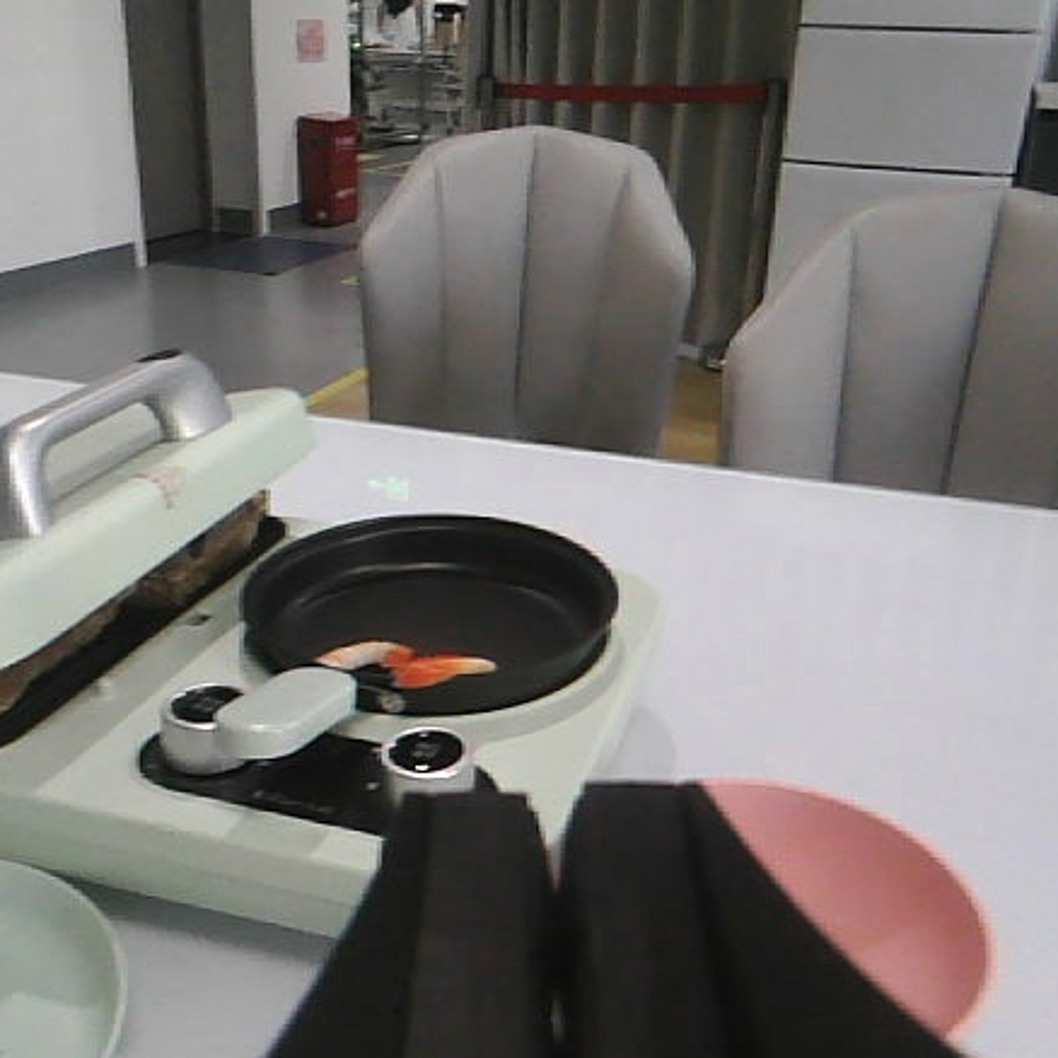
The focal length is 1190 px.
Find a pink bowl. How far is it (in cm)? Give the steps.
Pixel: (897, 919)
Edge pixels: (770, 784), (984, 997)
Size in pixels = sqrt((984 - 770)**2 + (997 - 784)**2) = 302 px
Physical size ~ 9.7 cm
Distance = focal length * physical size / size in pixels = 1190 * 9.7 / 302 = 38.2 cm
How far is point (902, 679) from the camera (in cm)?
61.7
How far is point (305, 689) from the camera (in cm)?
40.7
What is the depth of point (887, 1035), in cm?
7.3
